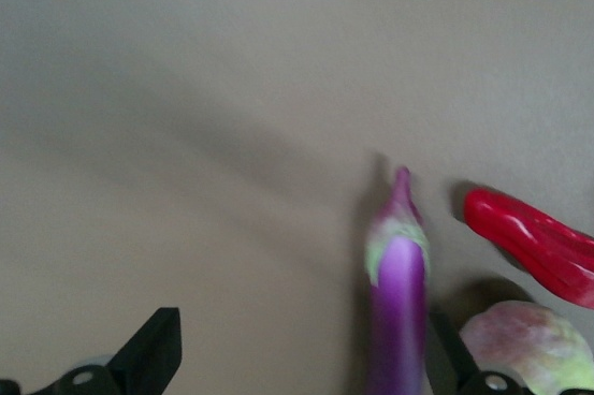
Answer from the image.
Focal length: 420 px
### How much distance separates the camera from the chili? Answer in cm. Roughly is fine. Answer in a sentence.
From the viewpoint of this photo, the chili is 24 cm away.

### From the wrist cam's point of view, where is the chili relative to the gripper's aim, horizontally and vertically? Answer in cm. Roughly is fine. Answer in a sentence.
The lateral and vertical move bringing the gripper in line with the chili is 15 cm right and 1 cm up.

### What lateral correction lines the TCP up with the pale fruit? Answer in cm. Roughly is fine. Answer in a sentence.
Measured sideways from the fingers, the position of the pale fruit is 12 cm right.

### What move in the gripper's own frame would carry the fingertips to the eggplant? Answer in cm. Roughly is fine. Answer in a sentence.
The end effector reaches the eggplant with its fingertips after moving 5 cm right, 5 cm down and 9 cm forward.

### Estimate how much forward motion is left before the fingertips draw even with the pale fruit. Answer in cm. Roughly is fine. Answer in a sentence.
Only counting the approach direction, the pale fruit is forward of the fingertip plane by 7 cm.

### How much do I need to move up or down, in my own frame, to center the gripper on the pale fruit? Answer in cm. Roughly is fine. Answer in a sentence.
Looking through the wrist camera, the vertical separation between the gripper's forward line and the pale fruit is 4 cm down.

